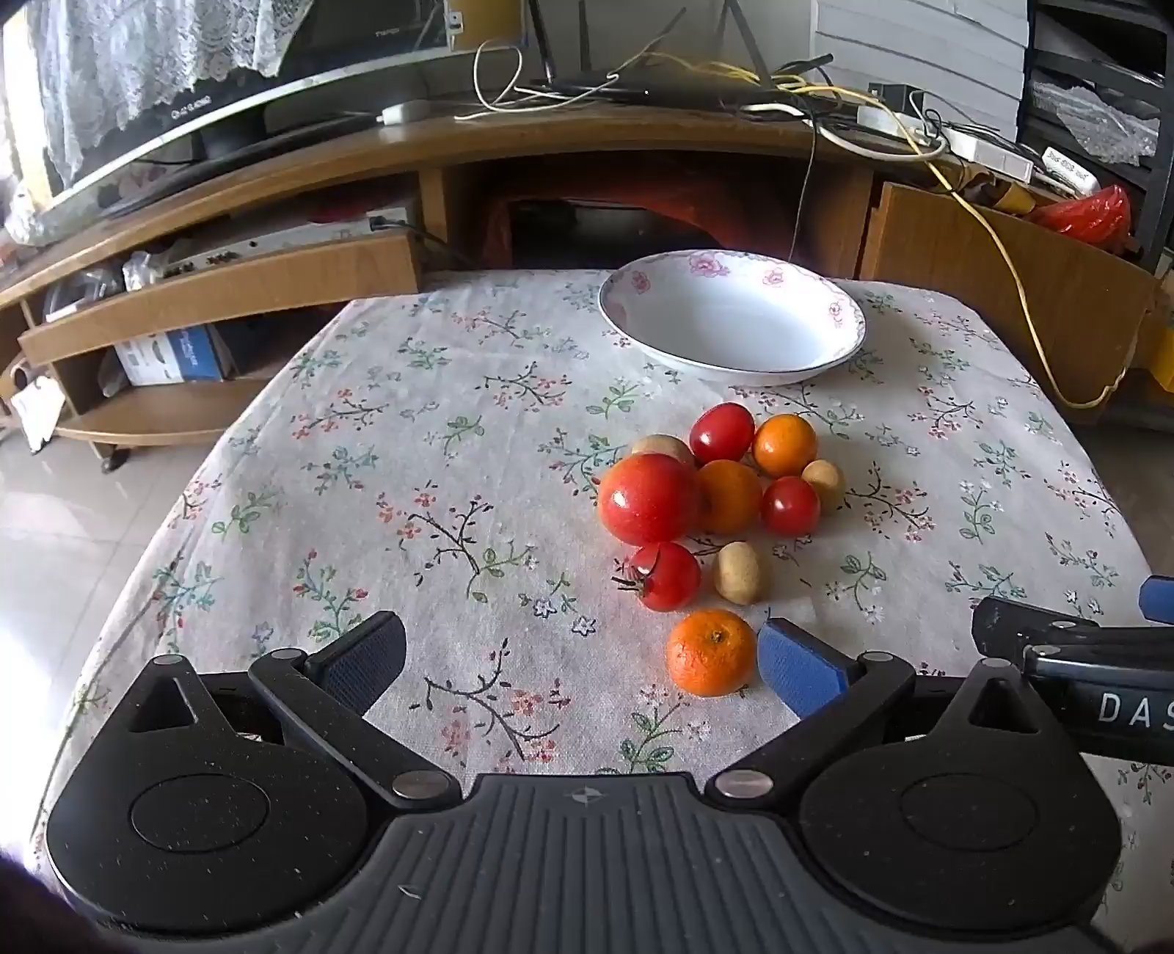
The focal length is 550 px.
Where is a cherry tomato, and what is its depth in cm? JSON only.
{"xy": [723, 432], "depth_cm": 26.3}
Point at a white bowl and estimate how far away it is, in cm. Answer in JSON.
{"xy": [715, 316], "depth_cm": 37.9}
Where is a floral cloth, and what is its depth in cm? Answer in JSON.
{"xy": [422, 461], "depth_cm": 28.5}
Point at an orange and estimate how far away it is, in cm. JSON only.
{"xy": [711, 650], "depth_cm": 18.2}
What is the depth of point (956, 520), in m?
0.24
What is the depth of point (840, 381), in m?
0.33
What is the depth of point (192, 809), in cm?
4.6
